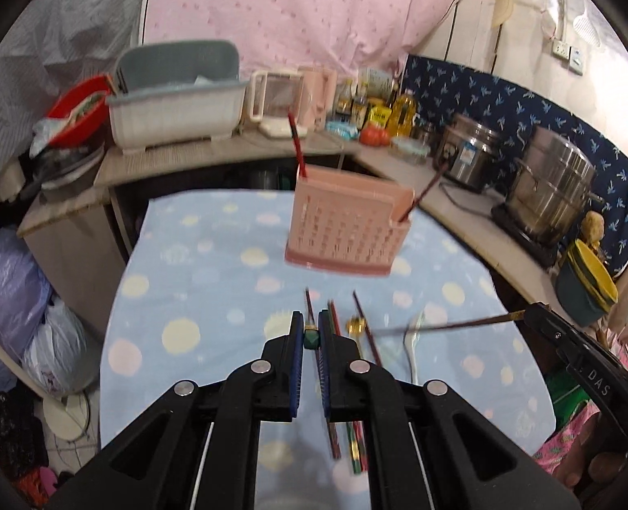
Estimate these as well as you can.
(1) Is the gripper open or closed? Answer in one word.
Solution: Closed
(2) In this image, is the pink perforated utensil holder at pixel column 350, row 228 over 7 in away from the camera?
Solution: yes
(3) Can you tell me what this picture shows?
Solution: A black gripper holds a chopstick over a dotted tablecloth with more chopsticks and a plastic basket, in a kitchen with pots and containers on the counters.
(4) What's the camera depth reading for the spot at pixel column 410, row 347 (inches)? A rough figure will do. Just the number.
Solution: 12
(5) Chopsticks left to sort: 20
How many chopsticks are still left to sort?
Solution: There are 20 chopsticks left to sort.
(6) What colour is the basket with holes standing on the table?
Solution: Pink
